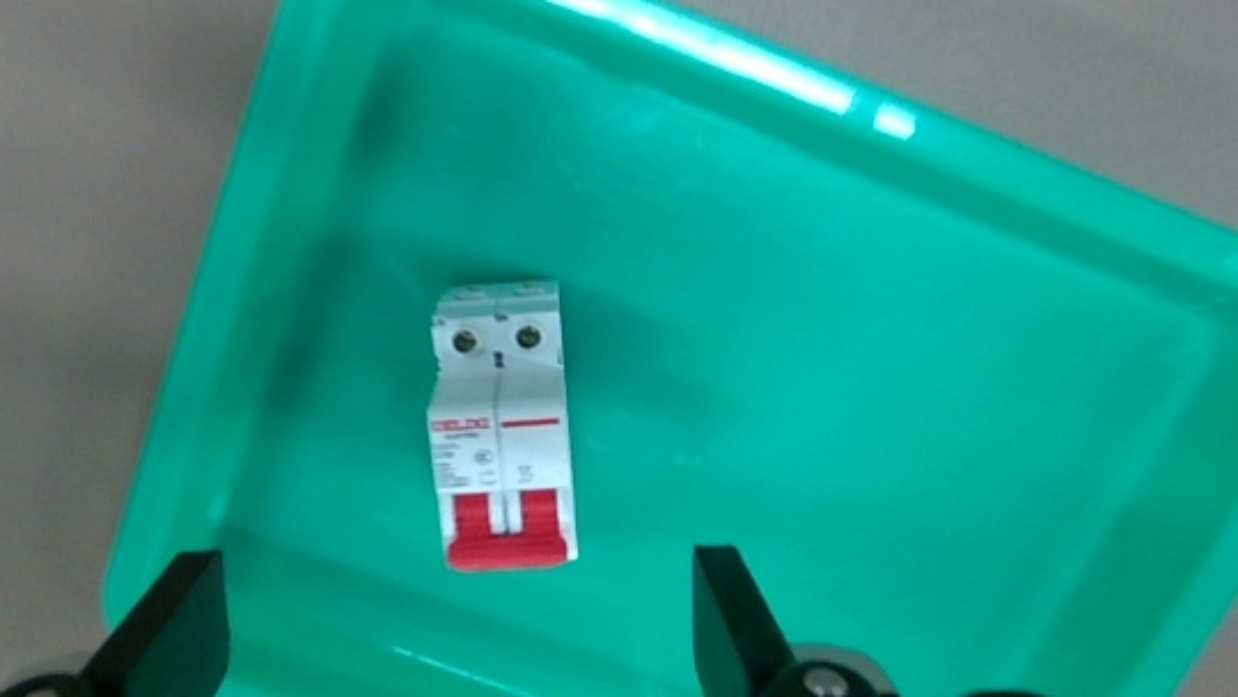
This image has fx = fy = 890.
Check whether the breaker measures more than 2 centimeters from side to side. Answer yes or no.
Answer: yes
Which is nearer to the camera, would you say: the green tray or the breaker?
Answer: the breaker
Using depth, how far is the breaker located at (505, 427) from the green tray located at (879, 386)?
Answer: approximately 13.6 centimeters
How long does the breaker measure from end to end?
Answer: approximately 8.3 centimeters
